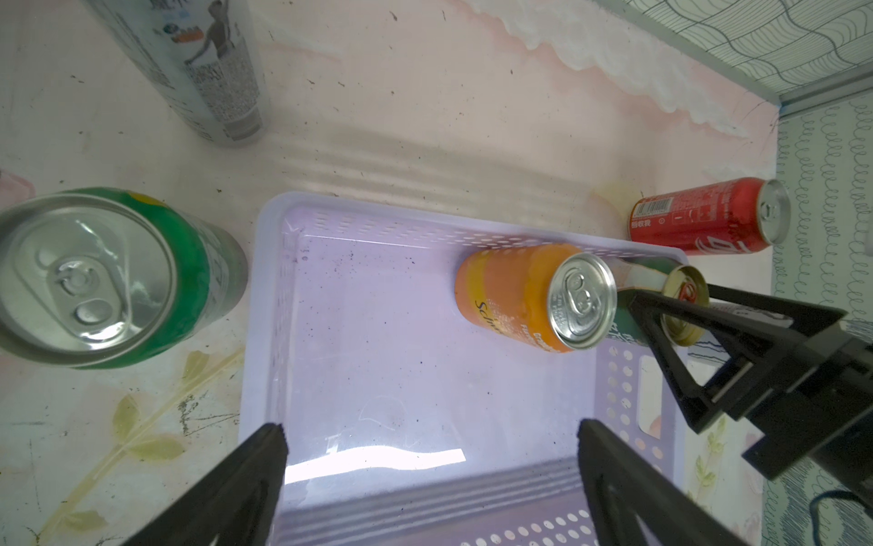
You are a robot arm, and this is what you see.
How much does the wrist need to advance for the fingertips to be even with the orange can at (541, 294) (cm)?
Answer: 8.6 cm
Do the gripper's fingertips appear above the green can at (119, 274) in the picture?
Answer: no
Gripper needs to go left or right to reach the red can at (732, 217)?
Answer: right
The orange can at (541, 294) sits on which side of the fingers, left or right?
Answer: right
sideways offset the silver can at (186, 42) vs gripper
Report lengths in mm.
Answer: 94 mm left
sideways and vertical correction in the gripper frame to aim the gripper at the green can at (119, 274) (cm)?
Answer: 11.0 cm left / 3.7 cm up
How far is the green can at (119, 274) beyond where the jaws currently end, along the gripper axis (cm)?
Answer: 3.3 cm
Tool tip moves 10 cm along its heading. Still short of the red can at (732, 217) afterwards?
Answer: yes
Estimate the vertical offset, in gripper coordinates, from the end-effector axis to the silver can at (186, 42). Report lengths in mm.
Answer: 107 mm up
